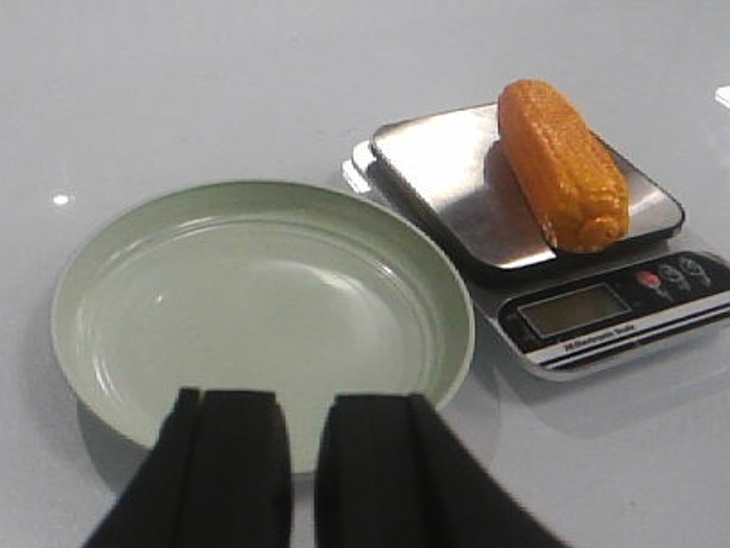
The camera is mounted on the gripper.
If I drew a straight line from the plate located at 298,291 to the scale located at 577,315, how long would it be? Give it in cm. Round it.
14 cm
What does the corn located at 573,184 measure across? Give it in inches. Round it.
2 in
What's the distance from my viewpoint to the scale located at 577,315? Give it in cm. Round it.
43 cm
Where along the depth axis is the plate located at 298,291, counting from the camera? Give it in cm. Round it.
45 cm
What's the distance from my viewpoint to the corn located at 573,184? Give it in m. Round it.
0.42 m
